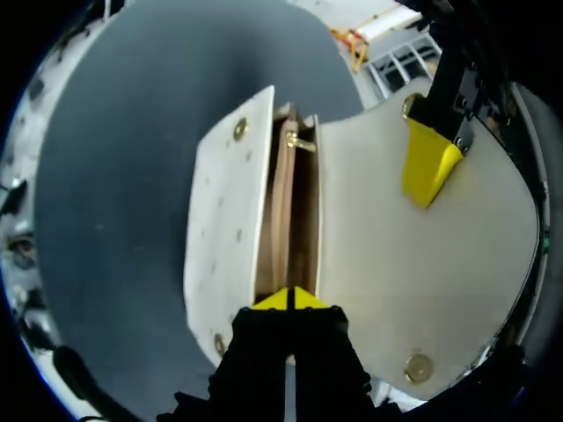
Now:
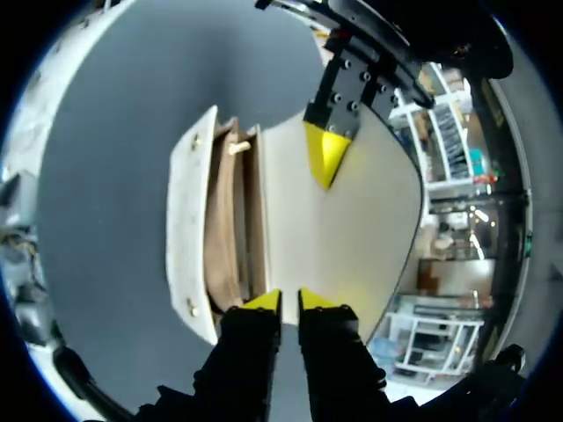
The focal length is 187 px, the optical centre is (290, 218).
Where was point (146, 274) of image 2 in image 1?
[156, 290]
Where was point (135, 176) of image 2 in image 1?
[140, 173]
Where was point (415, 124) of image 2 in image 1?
hidden
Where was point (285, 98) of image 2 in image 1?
[309, 86]
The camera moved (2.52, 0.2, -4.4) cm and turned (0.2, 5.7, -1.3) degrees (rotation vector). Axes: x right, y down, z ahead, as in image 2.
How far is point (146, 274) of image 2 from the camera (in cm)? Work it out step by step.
In image 1: (156, 290)
Lens distortion: too large to triangulate
Depth ≈ 18.3 cm
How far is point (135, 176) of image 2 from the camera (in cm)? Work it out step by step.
In image 1: (140, 173)
Lens distortion: too large to triangulate
Depth ≈ 18.0 cm
